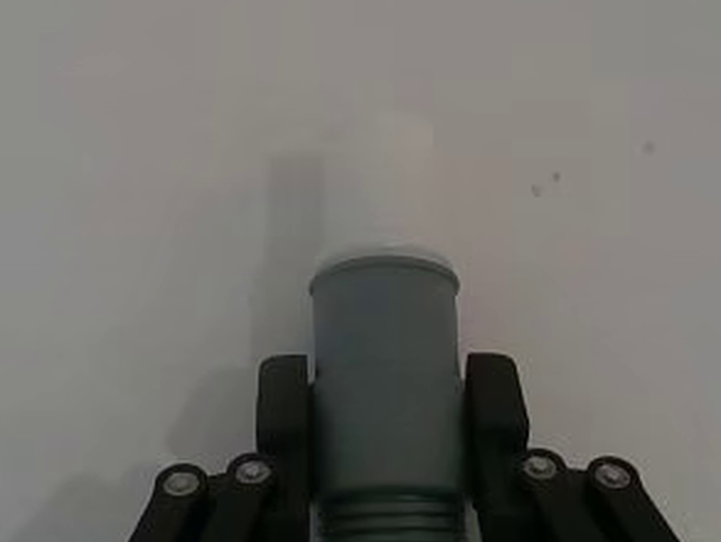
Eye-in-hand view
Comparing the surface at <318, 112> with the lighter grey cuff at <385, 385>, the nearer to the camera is the lighter grey cuff at <385, 385>.
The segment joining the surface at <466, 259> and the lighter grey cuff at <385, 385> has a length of 39 mm.
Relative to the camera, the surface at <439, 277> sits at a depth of 158 mm.
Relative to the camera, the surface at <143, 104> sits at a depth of 179 mm.
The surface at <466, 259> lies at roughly 178 mm from the camera.
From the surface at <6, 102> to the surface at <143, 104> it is 24 mm.
